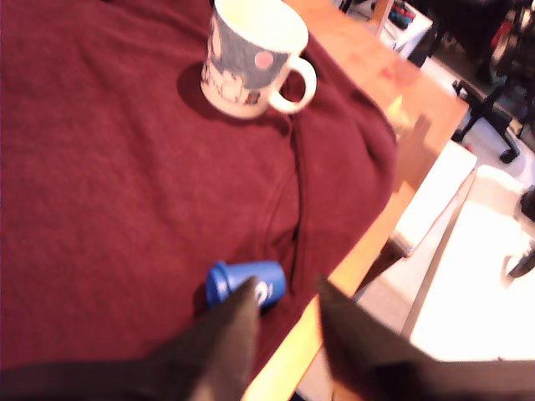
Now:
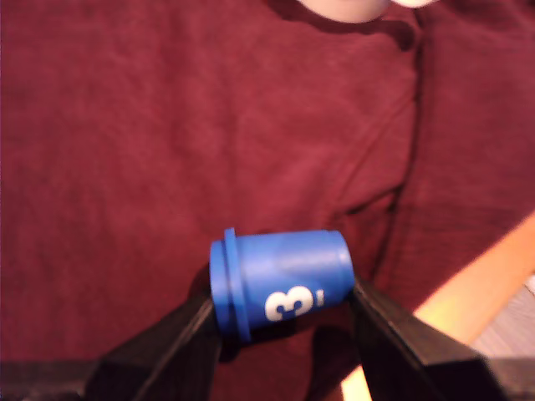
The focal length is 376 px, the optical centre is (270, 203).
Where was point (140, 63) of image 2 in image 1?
[119, 160]
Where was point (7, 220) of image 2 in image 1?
[65, 281]
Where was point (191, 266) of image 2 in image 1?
[190, 291]
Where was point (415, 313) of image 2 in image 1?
[314, 297]
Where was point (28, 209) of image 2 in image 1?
[76, 271]
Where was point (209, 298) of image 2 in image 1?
[218, 302]
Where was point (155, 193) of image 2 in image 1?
[155, 249]
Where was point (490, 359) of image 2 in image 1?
on the gripper
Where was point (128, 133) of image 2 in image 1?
[126, 211]
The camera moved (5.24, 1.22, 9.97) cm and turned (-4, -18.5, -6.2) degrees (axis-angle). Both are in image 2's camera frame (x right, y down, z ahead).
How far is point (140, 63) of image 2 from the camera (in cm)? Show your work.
Same point in image 1: (119, 160)
Lens distortion: small
With the camera's turn undone = (119, 160) rotated by (4, 18.5, 6.2) degrees = (253, 128)
Shift in x = 253 - 140 = 113 px
Pixels from centre = 253 - 270 = -17 px
Depth = (focal length * move right - pixels from centre * move ahead) / shift = (376 * 5.24 - (-17) * 9.97) / 113 = (1970.24 - (-169.49)) / 113 = 2139.73 / 113 = 18.9 cm
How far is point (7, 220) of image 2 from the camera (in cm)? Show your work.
Same point in image 1: (65, 281)
Lens distortion: small
With the camera's turn undone = (65, 281) rotated by (4, 18.5, 6.2) degrees = (199, 233)
Shift in x = 199 - 7 = 192 px
Pixels from centre = 199 - 270 = -71 px
Depth = (focal length * move right - pixels from centre * move ahead) / shift = (376 * 5.24 - (-71) * 9.97) / 192 = (1970.24 - (-707.87)) / 192 = 2678.11 / 192 = 13.9 cm
